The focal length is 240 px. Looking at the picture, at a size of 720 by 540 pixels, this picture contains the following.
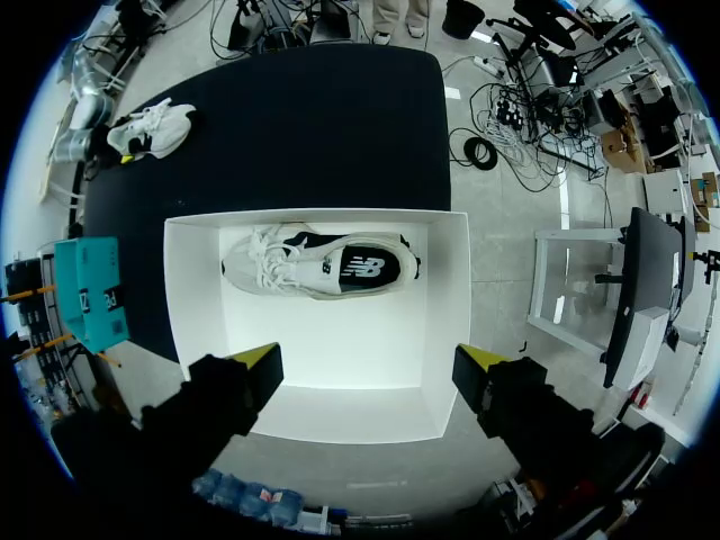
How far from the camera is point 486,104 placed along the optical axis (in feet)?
3.496

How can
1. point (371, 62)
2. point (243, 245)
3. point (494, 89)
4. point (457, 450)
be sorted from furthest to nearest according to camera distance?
point (457, 450), point (494, 89), point (371, 62), point (243, 245)

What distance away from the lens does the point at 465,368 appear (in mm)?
88

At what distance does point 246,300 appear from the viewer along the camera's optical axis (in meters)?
0.376

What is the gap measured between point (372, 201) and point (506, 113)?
4.527ft

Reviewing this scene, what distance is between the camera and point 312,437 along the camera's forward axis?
0.267m

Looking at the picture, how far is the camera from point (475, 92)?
1058mm

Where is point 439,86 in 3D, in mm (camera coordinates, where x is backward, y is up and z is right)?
(-345, 347, 144)

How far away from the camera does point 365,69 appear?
13.44 inches

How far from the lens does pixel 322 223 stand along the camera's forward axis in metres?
0.364

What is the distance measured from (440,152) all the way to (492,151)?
1.047m

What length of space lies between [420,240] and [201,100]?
0.563m

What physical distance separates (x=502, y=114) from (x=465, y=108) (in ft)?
0.844

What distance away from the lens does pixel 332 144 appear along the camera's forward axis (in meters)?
0.357

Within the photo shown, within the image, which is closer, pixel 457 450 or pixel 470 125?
pixel 470 125

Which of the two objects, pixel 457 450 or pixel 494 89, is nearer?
pixel 494 89

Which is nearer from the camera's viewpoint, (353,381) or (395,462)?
(353,381)

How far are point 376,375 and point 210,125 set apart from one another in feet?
1.934

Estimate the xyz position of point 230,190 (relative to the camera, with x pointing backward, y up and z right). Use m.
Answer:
(-0.362, 0.134, -0.242)

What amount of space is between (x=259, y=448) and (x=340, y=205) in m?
1.916

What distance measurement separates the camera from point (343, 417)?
1.033 ft

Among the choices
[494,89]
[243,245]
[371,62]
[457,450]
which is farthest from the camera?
[457,450]

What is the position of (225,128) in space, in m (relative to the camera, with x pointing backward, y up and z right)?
(-0.349, 0.268, -0.273)
